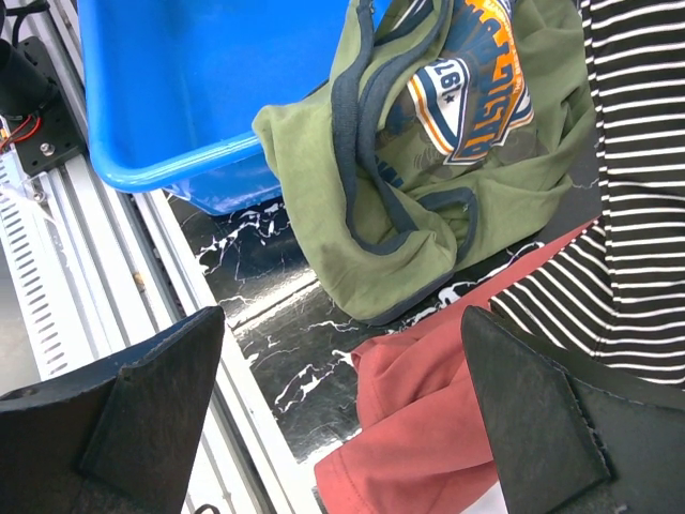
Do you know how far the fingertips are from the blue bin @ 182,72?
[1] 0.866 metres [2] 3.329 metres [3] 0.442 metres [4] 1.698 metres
3
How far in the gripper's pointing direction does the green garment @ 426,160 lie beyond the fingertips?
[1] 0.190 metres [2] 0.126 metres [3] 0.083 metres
1
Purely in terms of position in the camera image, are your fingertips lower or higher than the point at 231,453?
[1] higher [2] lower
1
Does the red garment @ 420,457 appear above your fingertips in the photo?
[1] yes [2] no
2
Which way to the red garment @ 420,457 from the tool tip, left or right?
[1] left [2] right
2
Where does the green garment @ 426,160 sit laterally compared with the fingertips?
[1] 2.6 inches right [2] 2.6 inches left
1
